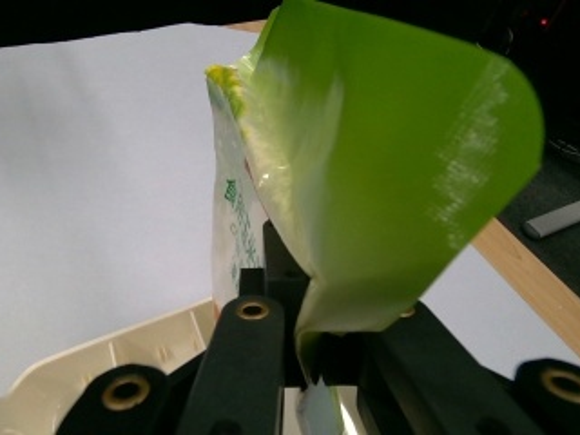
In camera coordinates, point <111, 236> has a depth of 13.5 inches.
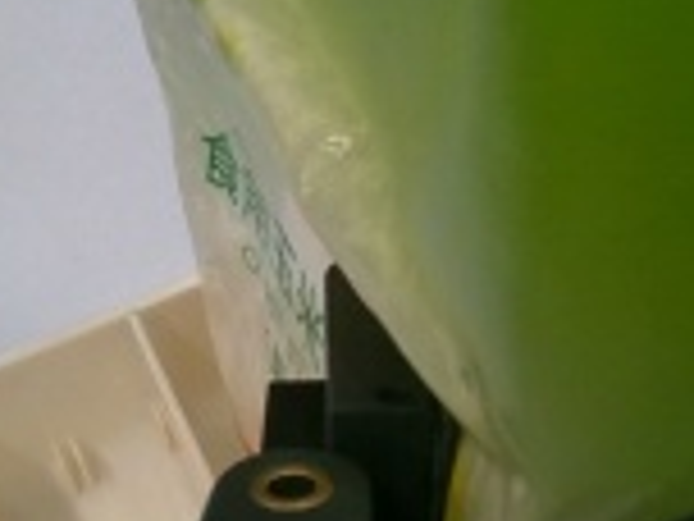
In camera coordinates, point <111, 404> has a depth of 9.3 inches.
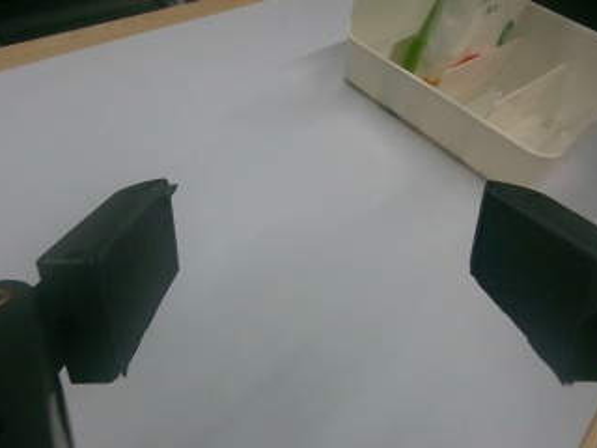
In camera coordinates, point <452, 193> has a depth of 13.3 inches.
